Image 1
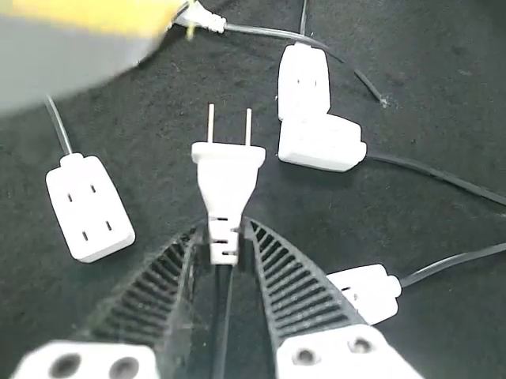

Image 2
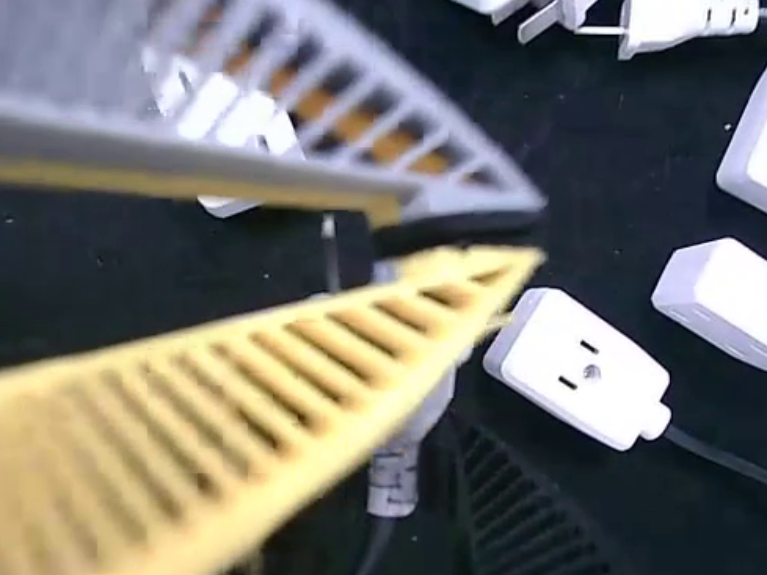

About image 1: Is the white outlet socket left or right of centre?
Left
